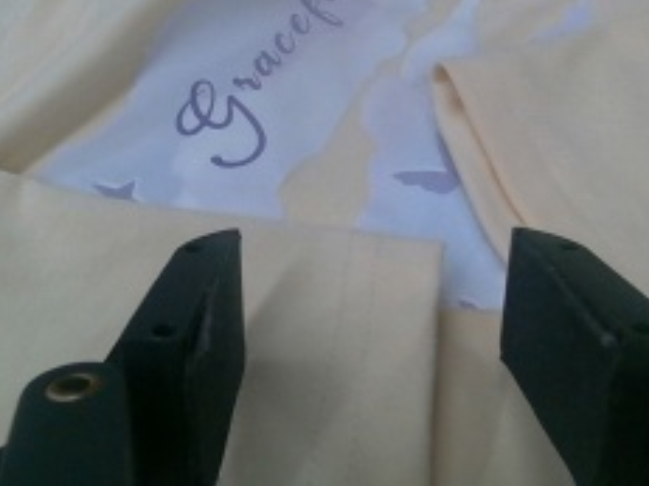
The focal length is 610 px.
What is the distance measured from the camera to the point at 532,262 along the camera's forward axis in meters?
0.09

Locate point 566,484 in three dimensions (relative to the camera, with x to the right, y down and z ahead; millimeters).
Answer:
(33, 33, 84)

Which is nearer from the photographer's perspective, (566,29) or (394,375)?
(394,375)

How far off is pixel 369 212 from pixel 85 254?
6.6 centimetres

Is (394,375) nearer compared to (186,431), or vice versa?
(186,431)

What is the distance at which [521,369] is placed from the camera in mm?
91

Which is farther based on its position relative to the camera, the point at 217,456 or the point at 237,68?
the point at 237,68

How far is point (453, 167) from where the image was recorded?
0.15m

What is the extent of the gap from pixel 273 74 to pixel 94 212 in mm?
62

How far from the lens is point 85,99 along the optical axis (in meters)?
0.16

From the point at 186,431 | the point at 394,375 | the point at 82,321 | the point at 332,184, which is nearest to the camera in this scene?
the point at 186,431

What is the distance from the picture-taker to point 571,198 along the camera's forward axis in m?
0.14

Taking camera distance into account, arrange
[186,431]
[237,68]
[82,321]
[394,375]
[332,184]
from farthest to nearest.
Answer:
[237,68] > [332,184] > [82,321] > [394,375] > [186,431]

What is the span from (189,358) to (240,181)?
8.5cm

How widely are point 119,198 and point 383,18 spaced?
9.2 cm

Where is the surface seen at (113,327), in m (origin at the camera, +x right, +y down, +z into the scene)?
(-0.043, 0.017, 0.124)

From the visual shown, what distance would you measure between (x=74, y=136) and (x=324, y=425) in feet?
0.36

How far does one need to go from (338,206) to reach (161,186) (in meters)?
0.04

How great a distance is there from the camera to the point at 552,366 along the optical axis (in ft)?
0.27

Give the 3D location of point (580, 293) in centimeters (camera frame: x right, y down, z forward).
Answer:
(3.2, 0.6, 7.7)

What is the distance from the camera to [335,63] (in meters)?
0.17

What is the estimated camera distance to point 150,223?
141mm

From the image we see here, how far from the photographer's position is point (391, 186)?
0.15 meters
